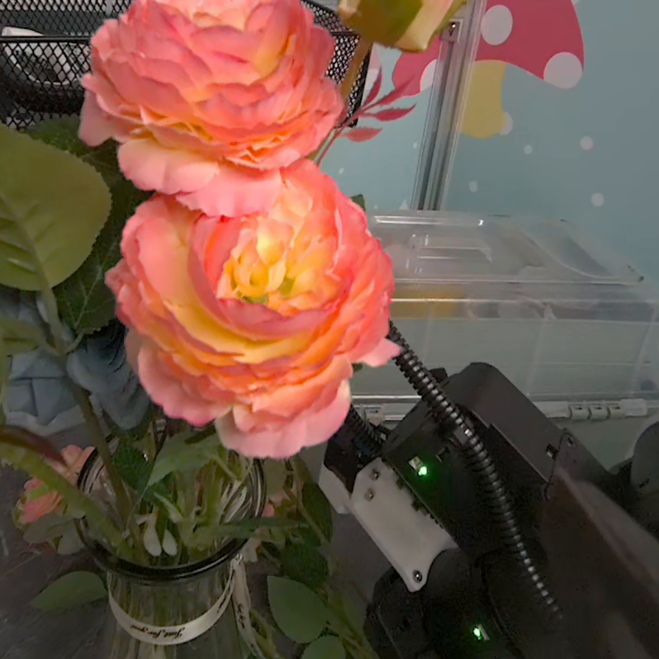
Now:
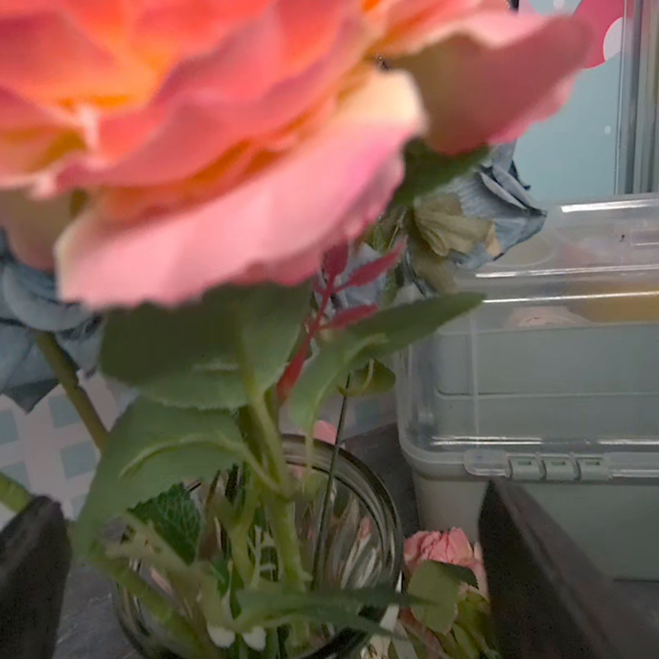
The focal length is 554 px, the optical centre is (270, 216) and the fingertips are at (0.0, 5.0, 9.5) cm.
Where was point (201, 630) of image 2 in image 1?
[138, 543]
